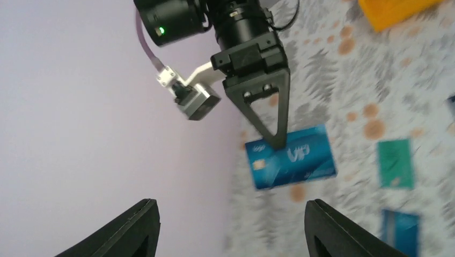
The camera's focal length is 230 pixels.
> Numbering them 1 and 2 from the left in this photo, which gets number 1, the teal-green card @ (394, 150) or the pocketed blue card @ (300, 163)?
the pocketed blue card
> To slide the pocketed blue card @ (300, 163) until it touches the blue plastic card @ (400, 223), which way, left or right, must the pocketed blue card @ (300, 163) be pushed as seen in the image?
right
> If objects in the photo were listed from top to bottom, which of the blue plastic card @ (400, 223) or the pocketed blue card @ (300, 163) would come later?
the blue plastic card
